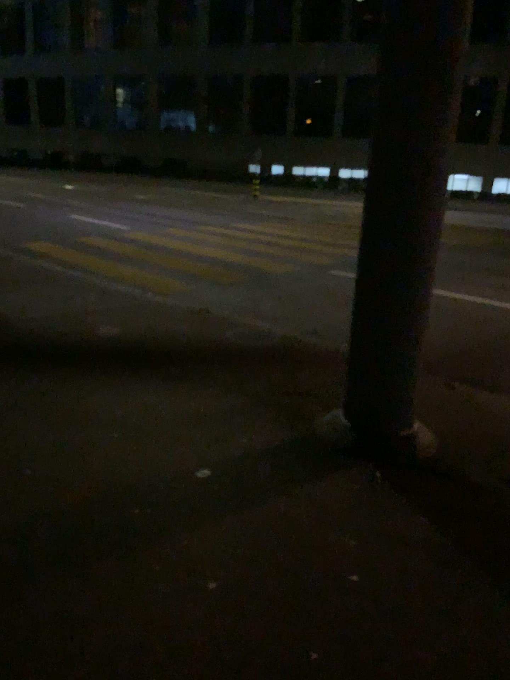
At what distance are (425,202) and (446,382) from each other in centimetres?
200

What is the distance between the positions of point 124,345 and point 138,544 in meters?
2.64

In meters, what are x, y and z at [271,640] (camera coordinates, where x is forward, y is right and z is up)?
(1.82, 0.05, -0.98)

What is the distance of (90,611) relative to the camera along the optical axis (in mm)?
1914

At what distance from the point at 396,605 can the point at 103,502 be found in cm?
130

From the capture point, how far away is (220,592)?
2020 mm

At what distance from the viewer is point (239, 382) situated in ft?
13.2

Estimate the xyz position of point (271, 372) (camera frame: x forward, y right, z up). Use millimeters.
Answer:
(4250, 126, -292)

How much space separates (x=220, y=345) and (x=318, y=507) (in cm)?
241

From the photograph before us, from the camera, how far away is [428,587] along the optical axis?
6.77 ft

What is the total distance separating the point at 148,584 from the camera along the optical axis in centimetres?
205

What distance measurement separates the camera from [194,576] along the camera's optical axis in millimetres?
2096

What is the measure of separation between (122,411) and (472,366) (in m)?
2.95

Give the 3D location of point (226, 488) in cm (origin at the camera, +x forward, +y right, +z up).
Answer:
(269, -13, -73)

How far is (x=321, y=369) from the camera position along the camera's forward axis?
4.36 m

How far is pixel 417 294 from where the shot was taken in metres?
2.87

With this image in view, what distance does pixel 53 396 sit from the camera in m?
3.69

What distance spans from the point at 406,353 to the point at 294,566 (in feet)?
4.20
